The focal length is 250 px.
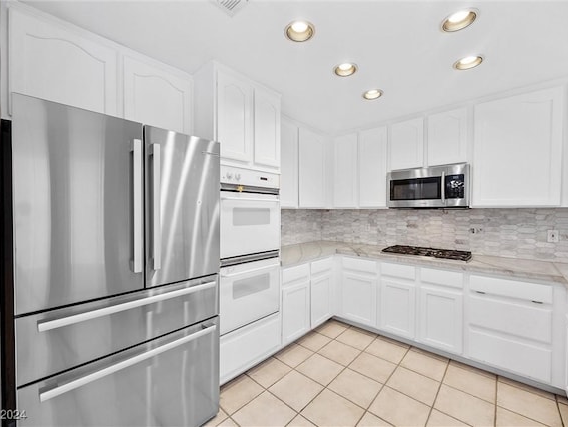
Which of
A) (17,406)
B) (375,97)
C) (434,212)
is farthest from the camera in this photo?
(434,212)

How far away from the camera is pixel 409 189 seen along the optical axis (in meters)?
2.67

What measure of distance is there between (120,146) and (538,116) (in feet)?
10.00

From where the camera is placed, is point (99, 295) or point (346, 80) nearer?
point (99, 295)

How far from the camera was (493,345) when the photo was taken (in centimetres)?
199

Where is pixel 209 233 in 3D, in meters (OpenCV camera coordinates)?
(-0.48, 0.13, 1.62)

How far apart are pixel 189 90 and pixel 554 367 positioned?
3384 millimetres

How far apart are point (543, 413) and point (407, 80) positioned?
255 cm

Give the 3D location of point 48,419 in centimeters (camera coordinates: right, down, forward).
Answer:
(-100, 87, 109)

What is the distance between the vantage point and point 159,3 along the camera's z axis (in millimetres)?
1320

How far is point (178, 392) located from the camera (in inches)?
58.2

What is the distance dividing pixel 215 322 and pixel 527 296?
2307mm

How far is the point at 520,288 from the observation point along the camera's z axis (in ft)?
6.15

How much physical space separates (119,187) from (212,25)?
106 cm

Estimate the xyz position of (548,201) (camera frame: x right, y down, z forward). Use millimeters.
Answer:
(2143, -97, 1972)

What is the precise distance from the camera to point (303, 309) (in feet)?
8.32

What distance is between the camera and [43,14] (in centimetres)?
136

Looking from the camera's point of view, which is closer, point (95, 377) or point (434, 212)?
point (95, 377)

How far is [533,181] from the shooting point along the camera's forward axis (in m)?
2.04

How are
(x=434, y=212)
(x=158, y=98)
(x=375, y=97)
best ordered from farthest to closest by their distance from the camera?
(x=434, y=212) > (x=375, y=97) > (x=158, y=98)

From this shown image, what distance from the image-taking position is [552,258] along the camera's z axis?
2179 mm

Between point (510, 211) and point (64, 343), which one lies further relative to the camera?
point (510, 211)

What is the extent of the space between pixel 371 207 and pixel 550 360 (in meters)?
1.89
